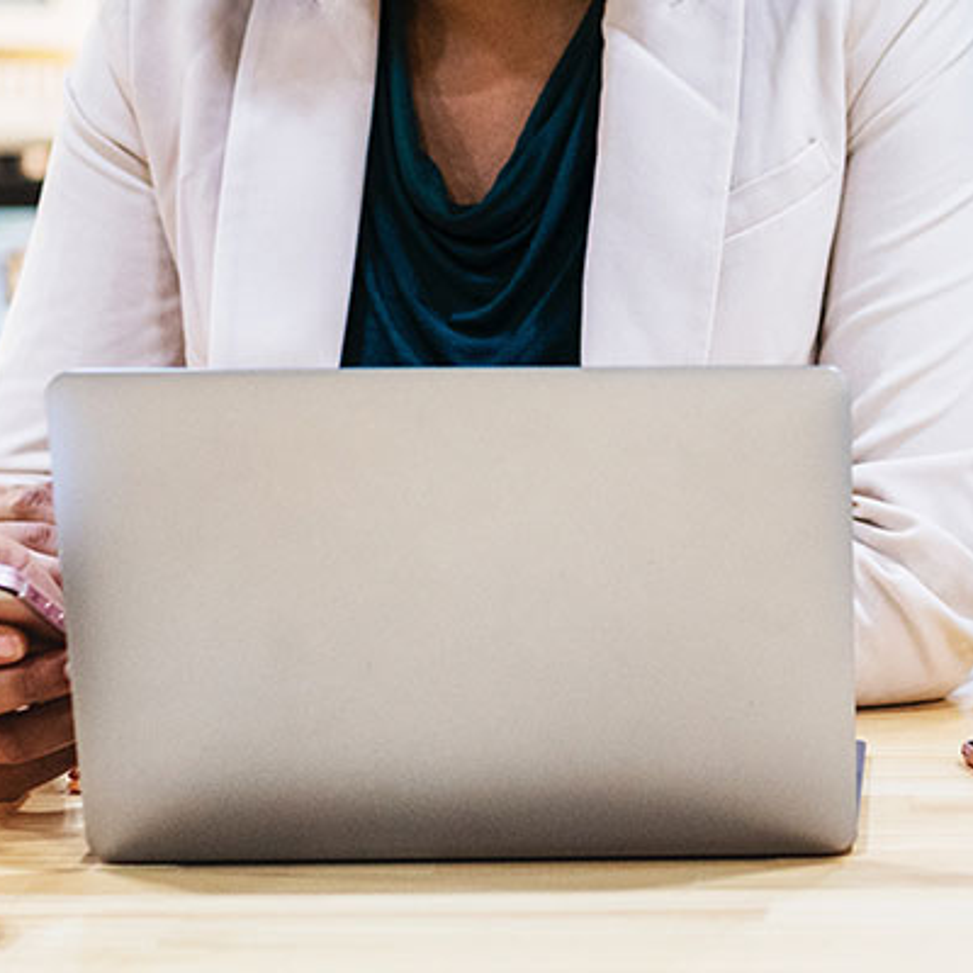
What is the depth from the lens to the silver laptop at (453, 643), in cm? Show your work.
Edge pixels: (62, 603), (855, 608)
Real span across the line of sight ≈ 29.6 cm
Span in pixels = √((855 - 62)² + (608 - 603)²) = 793 px
Focal length ≈ 1920 px
Distance = focal length · real span / span in pixels = 1920 · 29.6 / 793 = 71.7 cm
